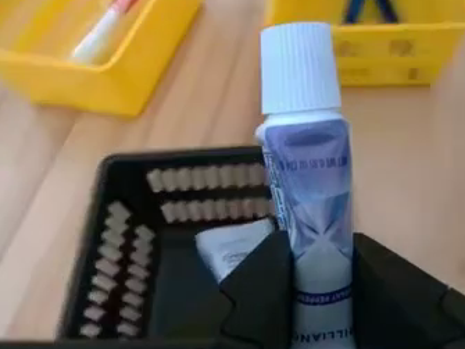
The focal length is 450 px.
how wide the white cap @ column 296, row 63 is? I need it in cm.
About 1.6 cm
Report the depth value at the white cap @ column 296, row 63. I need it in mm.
About 92 mm
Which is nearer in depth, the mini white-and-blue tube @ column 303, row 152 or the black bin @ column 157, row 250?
The mini white-and-blue tube
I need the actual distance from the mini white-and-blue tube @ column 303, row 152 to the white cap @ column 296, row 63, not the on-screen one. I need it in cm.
About 1.9 cm
